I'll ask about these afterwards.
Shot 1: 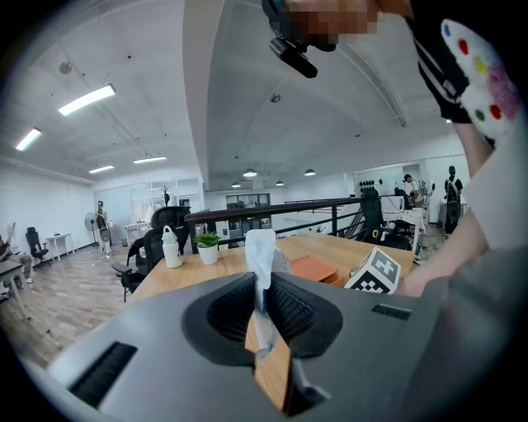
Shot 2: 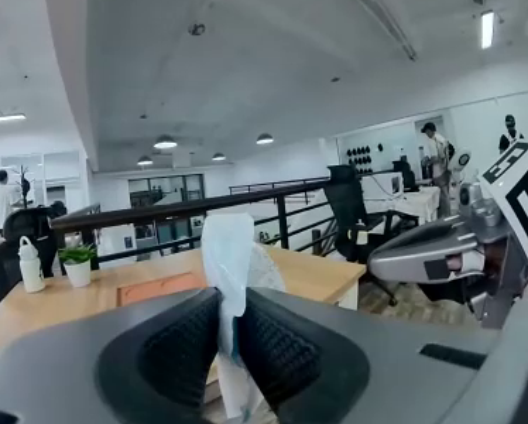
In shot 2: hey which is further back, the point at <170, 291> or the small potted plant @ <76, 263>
the small potted plant @ <76, 263>
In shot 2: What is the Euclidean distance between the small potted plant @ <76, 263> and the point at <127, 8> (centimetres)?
312.7 centimetres
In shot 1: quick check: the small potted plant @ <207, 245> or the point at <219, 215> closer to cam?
the small potted plant @ <207, 245>
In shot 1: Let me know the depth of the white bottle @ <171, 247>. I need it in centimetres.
55.2 centimetres
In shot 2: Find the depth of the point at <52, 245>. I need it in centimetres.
90.1 centimetres
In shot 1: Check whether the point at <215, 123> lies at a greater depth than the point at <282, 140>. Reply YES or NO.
NO
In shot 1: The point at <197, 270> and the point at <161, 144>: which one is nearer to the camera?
the point at <197, 270>
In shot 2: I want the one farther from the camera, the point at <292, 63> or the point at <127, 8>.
the point at <292, 63>
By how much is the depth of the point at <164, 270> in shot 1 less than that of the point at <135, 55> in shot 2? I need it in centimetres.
204.5 centimetres
